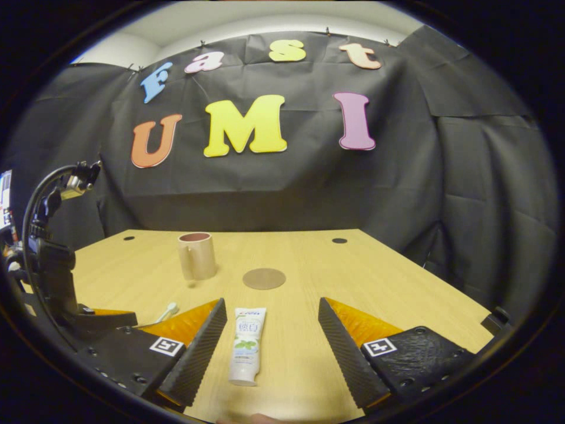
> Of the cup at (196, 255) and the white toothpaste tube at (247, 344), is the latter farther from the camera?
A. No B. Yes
A
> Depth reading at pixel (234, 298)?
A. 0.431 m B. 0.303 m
B
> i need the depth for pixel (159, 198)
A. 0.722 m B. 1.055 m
A
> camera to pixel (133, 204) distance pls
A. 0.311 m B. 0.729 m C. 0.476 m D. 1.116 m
B
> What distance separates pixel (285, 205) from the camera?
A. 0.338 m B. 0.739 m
B
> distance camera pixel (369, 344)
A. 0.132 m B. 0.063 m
B
